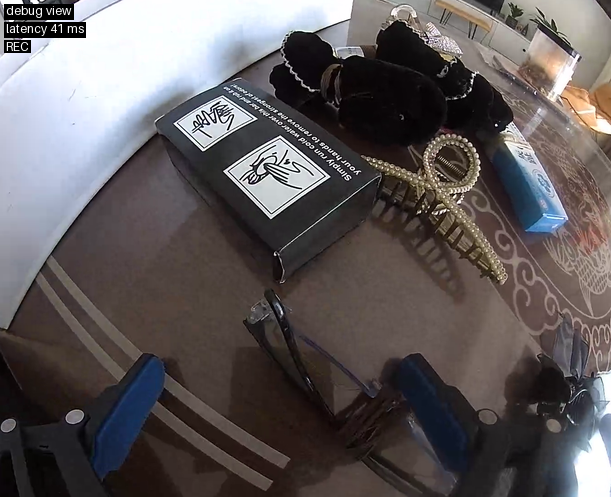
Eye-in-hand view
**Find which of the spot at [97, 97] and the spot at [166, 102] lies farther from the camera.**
spot at [166, 102]

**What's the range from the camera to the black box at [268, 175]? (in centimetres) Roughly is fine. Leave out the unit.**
10

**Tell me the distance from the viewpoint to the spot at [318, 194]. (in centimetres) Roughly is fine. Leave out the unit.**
10

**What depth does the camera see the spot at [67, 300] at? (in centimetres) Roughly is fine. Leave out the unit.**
10

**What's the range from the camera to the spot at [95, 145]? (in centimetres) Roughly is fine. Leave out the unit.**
12

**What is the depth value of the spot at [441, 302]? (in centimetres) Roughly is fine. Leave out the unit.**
12

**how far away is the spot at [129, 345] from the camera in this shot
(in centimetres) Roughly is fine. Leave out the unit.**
10

